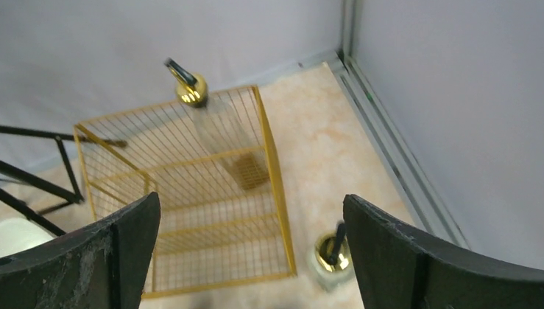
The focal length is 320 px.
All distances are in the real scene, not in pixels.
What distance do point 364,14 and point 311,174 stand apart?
0.32 m

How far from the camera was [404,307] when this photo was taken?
0.292 ft

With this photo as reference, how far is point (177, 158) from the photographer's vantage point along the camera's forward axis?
0.65 m

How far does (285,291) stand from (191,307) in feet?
0.53

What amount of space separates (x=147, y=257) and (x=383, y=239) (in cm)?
9.2

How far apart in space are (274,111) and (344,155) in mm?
169

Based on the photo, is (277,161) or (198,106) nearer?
(198,106)

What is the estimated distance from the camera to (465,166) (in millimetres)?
478

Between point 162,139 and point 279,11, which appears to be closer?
point 279,11

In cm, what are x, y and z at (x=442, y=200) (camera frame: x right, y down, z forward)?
(30.5, 8.3, 58.1)

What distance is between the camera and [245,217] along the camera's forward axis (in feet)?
1.89

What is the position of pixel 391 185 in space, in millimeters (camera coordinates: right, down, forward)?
(209, 54, 563)

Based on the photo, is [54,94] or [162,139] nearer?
[54,94]

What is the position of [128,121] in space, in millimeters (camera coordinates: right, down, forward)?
(-324, -75, 703)

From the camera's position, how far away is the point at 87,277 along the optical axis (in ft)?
0.27

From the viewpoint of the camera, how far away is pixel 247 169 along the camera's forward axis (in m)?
0.53

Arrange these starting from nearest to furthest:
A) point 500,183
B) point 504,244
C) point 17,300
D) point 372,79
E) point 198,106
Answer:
point 17,300
point 198,106
point 500,183
point 504,244
point 372,79

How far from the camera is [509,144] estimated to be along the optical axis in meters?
0.38

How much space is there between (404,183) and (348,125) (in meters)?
0.15

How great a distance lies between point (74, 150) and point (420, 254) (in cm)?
78.6

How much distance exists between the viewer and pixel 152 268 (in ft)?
1.85

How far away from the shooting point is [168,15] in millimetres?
526

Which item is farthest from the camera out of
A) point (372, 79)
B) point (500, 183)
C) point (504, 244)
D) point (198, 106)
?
point (372, 79)
